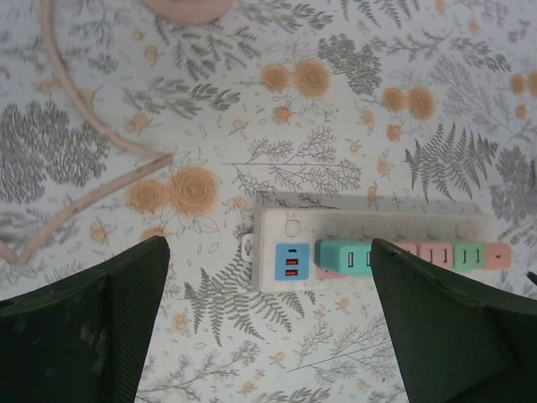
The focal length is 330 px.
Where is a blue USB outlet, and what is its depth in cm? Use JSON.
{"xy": [291, 255], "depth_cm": 30.6}
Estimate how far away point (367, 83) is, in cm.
37.2
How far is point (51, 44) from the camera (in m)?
0.27
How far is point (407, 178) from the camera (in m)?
0.39
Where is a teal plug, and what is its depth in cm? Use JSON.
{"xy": [344, 256], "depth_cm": 27.1}
